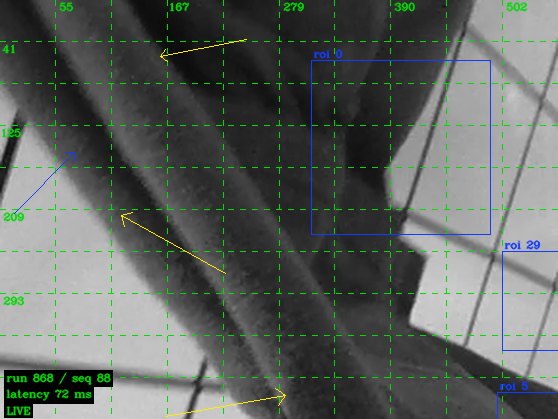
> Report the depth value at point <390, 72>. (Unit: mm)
I'd say 333 millimeters.
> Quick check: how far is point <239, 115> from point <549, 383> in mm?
Somewhere around 391 millimeters.
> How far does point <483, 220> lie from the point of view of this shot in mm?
Maybe 442 millimeters.
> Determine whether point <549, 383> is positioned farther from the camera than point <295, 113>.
yes
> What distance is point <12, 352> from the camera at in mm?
Point <12, 352> sits about 257 millimeters away.
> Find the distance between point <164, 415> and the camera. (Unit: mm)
The camera is 303 millimeters from point <164, 415>.
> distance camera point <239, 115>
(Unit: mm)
Close to 272 millimeters.
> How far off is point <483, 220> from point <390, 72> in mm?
~146 millimeters
